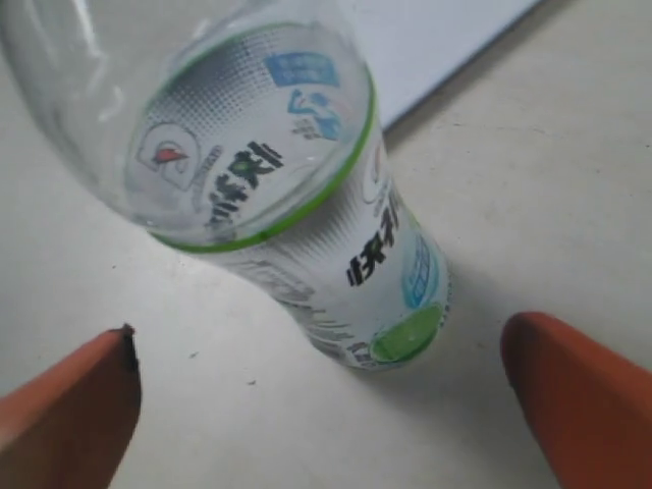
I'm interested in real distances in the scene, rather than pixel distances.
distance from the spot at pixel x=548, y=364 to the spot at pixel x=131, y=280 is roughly 25.9 centimetres
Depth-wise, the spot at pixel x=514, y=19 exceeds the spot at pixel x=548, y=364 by 18.9 centimetres.
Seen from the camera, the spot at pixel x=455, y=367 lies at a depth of 21.6 centimetres.
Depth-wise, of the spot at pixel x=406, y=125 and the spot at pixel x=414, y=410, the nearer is the spot at pixel x=414, y=410.
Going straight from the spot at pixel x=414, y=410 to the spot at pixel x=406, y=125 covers 15.5 centimetres.
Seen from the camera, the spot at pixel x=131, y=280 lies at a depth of 30.5 centimetres.
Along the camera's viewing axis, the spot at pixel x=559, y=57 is 27.5 centimetres out.
